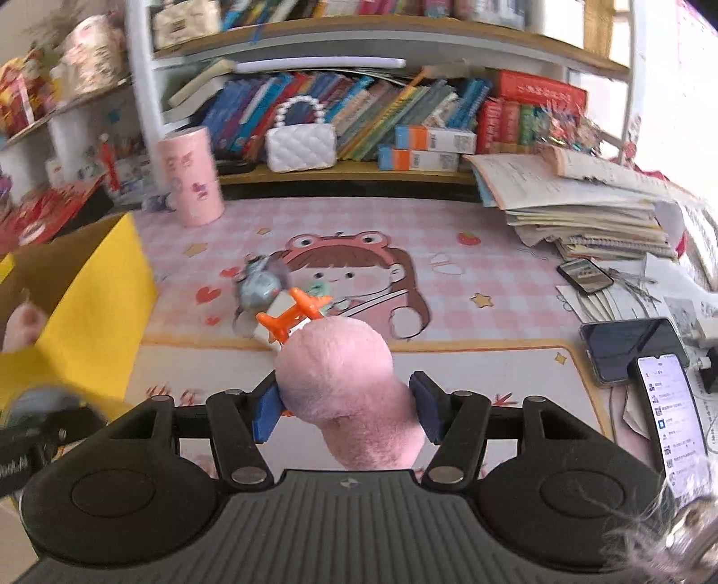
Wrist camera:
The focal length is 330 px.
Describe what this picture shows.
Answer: A black gripper is holding a fluffy pink object over a cluttered desk with a cartoon-patterned mat, with books, papers, phones and a yellow box around it.
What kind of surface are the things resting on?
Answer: A desk with a pink checked cartoon mat
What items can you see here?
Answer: Fluffy pink object, books, papers, phones, white quilted bag, pink cup, yellow box, orange object
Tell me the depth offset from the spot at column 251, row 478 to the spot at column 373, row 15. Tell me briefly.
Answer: Roughly 382 millimeters.
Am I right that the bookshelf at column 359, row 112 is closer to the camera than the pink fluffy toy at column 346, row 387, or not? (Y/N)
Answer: N
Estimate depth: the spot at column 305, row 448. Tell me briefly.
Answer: 233 millimeters, roughly.
